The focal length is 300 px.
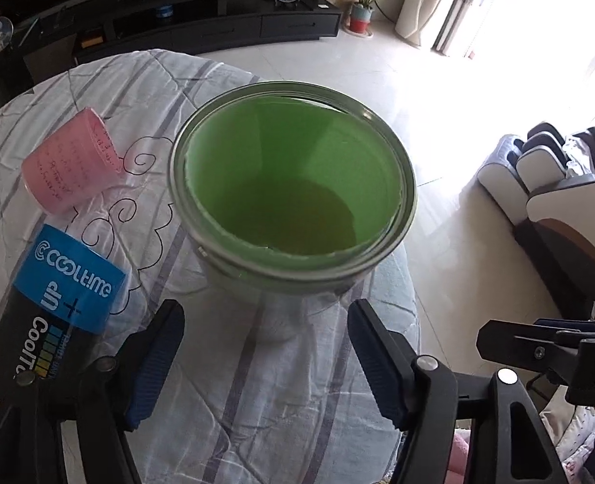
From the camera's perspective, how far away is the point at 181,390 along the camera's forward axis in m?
0.156

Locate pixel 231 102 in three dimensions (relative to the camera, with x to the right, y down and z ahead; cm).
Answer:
(-1.9, -4.1, 8.0)

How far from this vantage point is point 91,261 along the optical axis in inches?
5.14

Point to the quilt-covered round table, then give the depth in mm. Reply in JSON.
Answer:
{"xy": [193, 401], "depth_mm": 155}

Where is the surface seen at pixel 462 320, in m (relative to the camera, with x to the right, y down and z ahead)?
(0.655, 0.311, 1.014)

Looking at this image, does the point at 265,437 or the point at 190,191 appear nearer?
the point at 190,191

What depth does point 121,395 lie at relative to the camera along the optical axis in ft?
0.189

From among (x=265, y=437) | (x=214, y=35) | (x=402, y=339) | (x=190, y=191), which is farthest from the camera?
(x=214, y=35)

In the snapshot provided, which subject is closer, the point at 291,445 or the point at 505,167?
the point at 291,445

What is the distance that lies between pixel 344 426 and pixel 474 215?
137.6 cm

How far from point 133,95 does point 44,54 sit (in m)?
1.857

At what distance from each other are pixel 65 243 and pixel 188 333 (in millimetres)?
92

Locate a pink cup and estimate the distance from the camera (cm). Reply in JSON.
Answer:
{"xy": [72, 169], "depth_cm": 15.6}

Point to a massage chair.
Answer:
(575,208)

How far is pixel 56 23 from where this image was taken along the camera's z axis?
2.598 ft

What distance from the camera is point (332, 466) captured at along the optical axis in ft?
0.493

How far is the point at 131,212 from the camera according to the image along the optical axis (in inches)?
7.72

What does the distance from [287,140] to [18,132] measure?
12.96 inches

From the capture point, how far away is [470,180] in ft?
4.372

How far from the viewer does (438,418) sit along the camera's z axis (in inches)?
2.23
